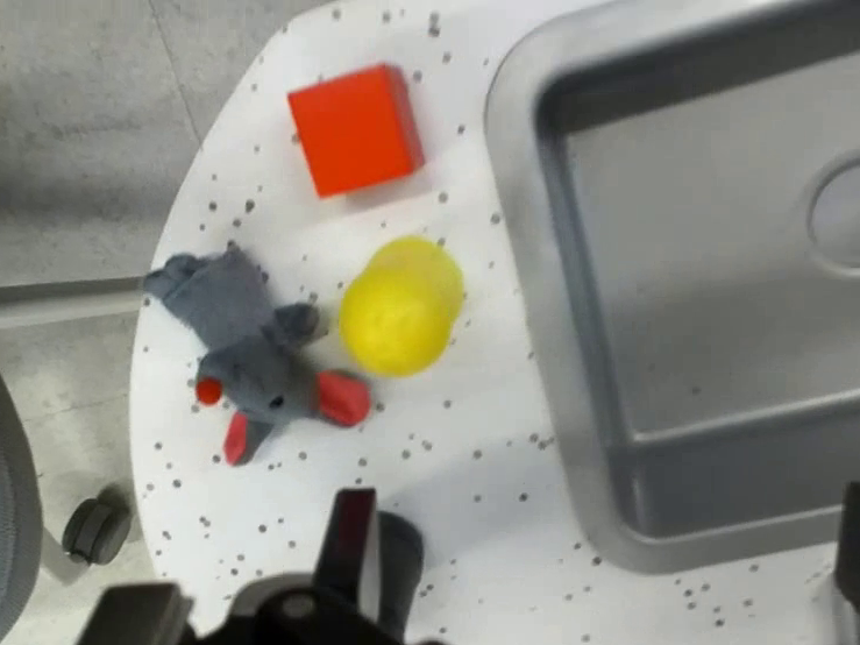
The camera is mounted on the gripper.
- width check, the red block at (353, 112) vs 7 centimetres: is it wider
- no
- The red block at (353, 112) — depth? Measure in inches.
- 9.3 inches
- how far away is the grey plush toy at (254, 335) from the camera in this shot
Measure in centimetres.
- 27.1 centimetres
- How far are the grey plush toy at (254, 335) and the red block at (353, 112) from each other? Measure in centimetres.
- 7.7 centimetres
